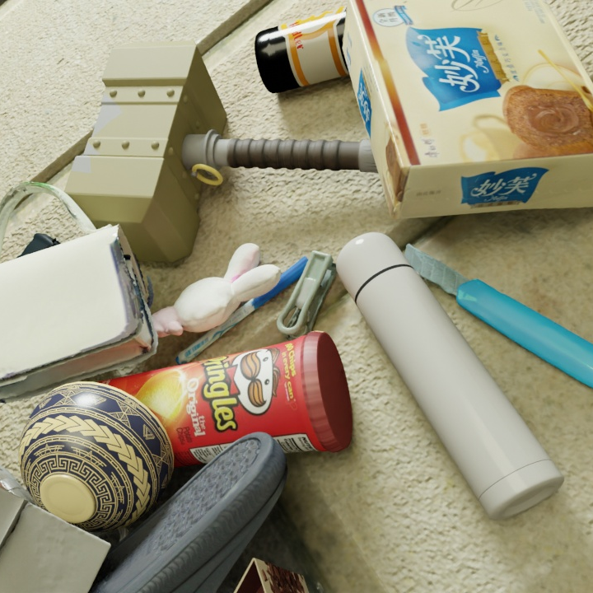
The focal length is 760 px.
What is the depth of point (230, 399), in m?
0.532
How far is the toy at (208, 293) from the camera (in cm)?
63.4
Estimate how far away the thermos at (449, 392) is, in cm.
53.4
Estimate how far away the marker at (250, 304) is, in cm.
64.1
